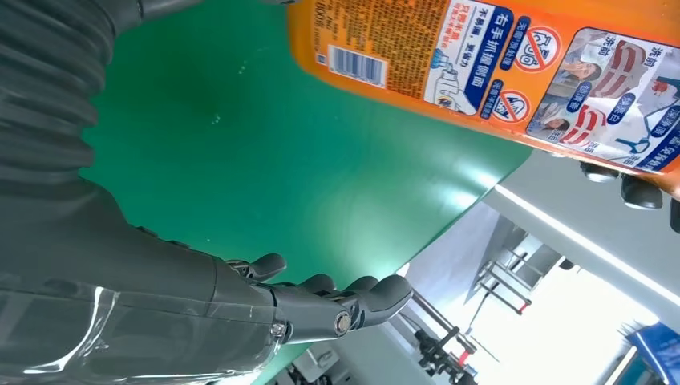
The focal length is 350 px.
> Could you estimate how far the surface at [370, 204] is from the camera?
Its depth is about 58.5 centimetres.
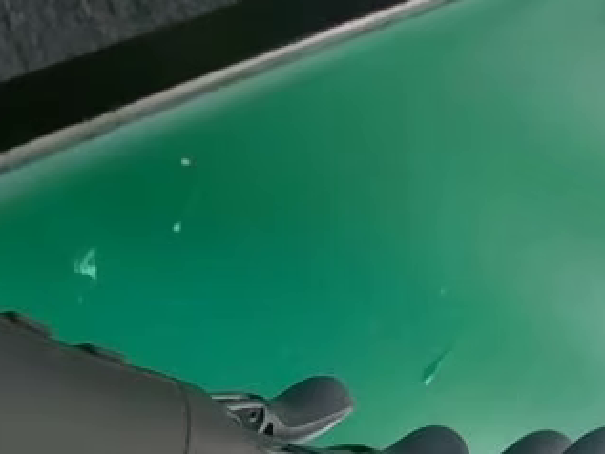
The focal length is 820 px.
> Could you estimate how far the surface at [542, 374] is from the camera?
Its depth is about 37.4 centimetres.
